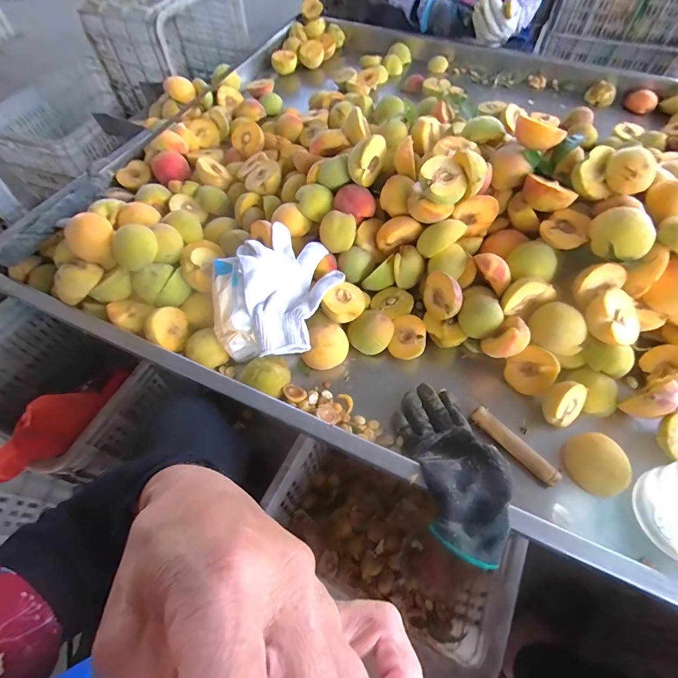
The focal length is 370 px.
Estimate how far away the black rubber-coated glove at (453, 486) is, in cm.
40.5
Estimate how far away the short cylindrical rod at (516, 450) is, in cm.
43.3
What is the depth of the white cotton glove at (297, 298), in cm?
49.5
